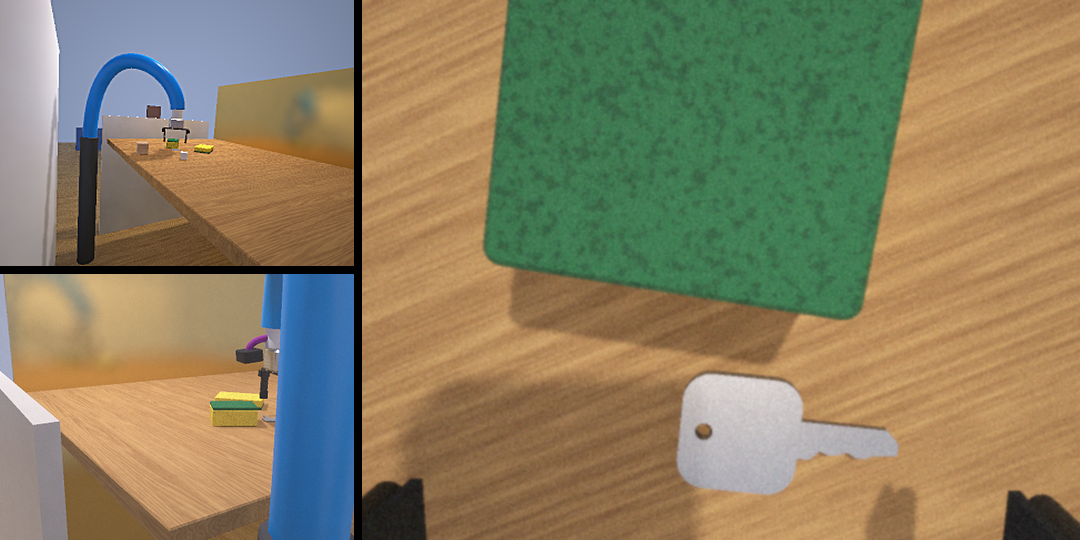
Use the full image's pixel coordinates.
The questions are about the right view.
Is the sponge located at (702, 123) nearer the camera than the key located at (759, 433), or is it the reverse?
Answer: The nearer to the camera, of the sponge located at (702, 123) and the key located at (759, 433), is the sponge.
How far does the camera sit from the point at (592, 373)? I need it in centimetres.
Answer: The camera is separated from the point at (592, 373) by 12.9 cm.
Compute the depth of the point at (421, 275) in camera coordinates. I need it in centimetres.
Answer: The depth of the point at (421, 275) is 12.6 cm.
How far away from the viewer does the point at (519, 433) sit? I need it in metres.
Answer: From the lens, the point at (519, 433) is about 0.131 m away.
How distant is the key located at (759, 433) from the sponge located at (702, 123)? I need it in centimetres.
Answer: The segment joining the sponge located at (702, 123) and the key located at (759, 433) has a length of 7.4 cm.
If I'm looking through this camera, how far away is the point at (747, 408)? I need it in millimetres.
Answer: The distance between the lens and the point at (747, 408) is 126 mm.
